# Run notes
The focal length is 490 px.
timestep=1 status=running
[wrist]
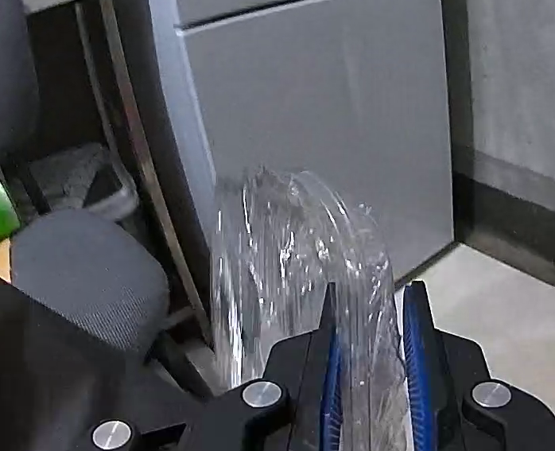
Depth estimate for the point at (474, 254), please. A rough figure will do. ~1041 mm
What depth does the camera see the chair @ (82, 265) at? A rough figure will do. ~421 mm
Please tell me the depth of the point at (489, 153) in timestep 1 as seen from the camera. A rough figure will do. ~975 mm
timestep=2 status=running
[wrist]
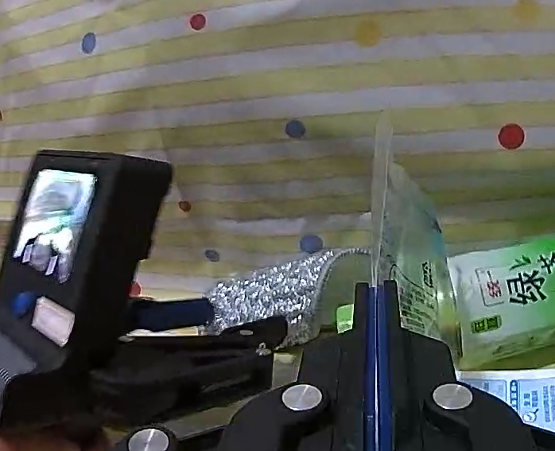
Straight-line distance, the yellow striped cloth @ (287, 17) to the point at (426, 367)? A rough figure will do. ~217 mm
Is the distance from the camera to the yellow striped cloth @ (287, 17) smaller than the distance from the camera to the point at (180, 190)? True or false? True
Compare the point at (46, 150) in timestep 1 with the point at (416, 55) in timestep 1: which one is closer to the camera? The point at (416, 55) in timestep 1
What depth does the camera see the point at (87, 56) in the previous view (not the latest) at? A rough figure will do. ~995 mm
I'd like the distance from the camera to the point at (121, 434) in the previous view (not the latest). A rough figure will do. ~70 mm
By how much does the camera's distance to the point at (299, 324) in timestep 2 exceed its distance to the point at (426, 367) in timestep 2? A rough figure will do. ~196 mm
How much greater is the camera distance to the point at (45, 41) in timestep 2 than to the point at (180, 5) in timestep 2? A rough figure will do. ~57 mm
